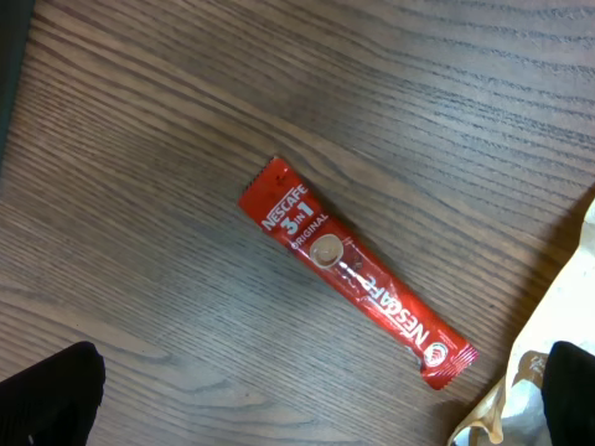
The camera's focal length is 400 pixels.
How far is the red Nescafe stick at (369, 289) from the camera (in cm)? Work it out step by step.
Actual size ≈ 15.4 cm
Edges: (257, 179), (455, 374)
Size in the image = √((455 - 257)² + (374 - 179)²) = 278 px
Distance = focal length · actual size / size in the image = 400 · 15.4 / 278 = 22.2 cm
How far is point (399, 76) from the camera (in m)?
0.194
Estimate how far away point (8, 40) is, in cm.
18.9
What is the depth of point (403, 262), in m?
0.220
